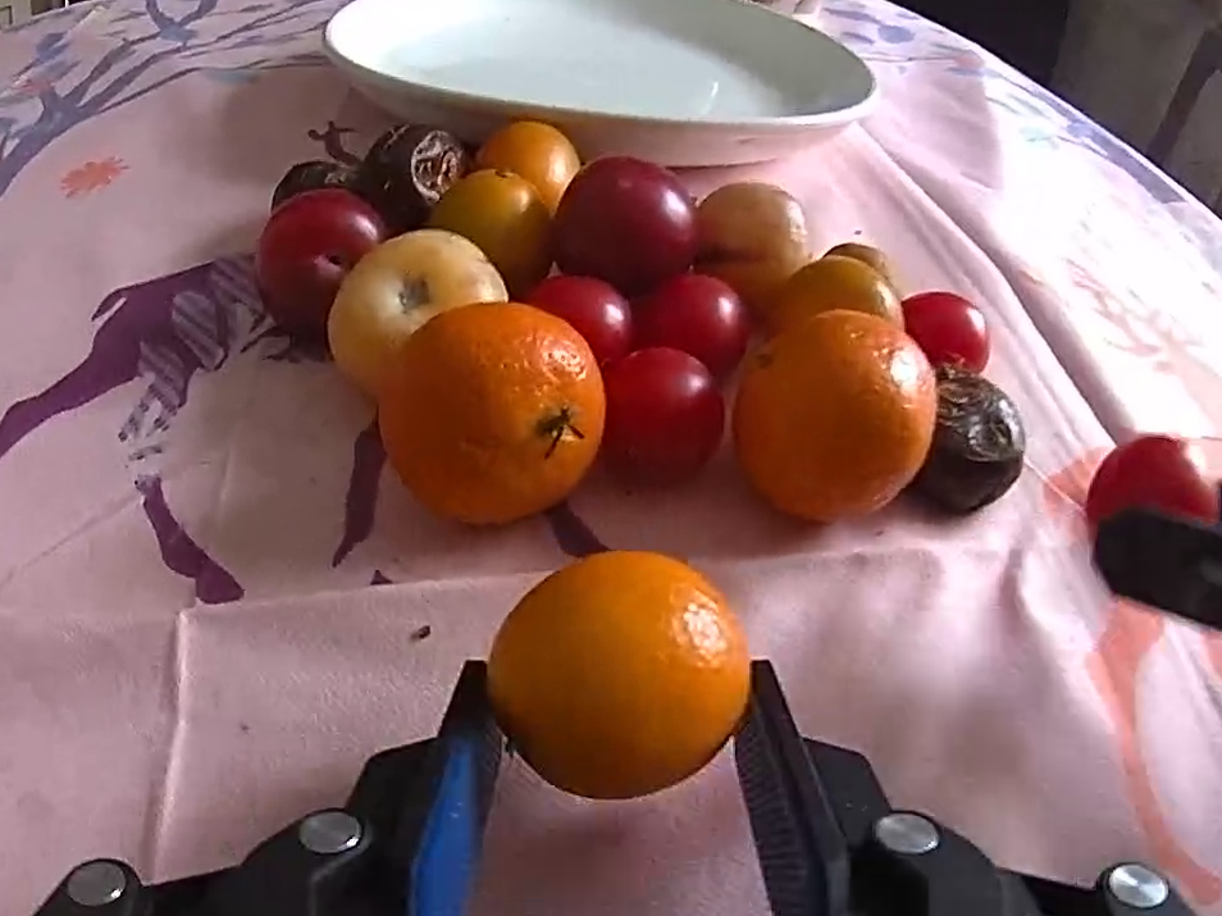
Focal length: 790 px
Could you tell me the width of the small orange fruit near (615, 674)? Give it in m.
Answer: About 0.036m, judging by the image.
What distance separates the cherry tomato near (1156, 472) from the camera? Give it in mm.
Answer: Looks like 126mm.
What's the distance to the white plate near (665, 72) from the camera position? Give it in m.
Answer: That's 0.360m.
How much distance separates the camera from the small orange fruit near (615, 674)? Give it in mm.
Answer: Depth: 101mm.
